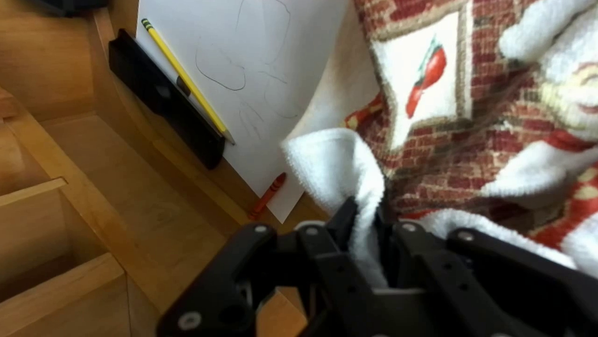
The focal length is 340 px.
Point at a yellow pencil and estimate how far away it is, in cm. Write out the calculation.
Pixel: (187, 80)
Edge pixels: (143, 18), (233, 144)
Span in pixels = √((233 - 143)² + (144 - 18)²) = 155 px
Real span ≈ 17.5 cm
Depth = focal length × real span / span in pixels = 340 × 17.5 / 155 = 38.4 cm
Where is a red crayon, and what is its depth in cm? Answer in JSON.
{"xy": [268, 196], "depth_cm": 34.8}
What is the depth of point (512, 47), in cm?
15.8
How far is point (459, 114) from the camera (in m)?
0.172
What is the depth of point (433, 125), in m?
0.176
